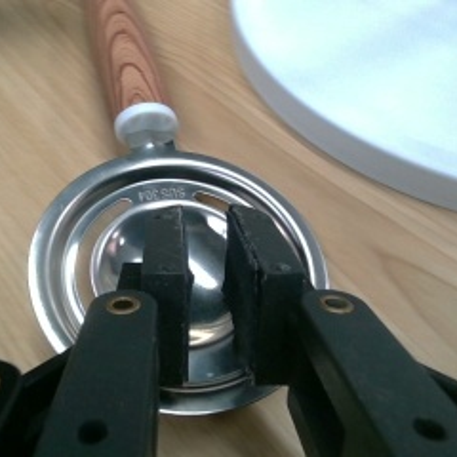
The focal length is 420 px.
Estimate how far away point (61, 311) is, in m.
0.094
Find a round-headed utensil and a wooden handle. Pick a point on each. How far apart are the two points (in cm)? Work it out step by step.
Round-headed utensil: pixel (88, 237), depth ≈ 10.8 cm
Wooden handle: pixel (128, 69), depth ≈ 13.4 cm
Gap across the image ≈ 5.4 cm
Depth gap = 13.4 − 10.8 = 2.6 cm
Straight-line distance = √(gap across the image² + depth gap²) = √(5.4² + 2.6²) = 6.0 cm
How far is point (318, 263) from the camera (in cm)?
9.3
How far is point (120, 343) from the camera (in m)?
0.061
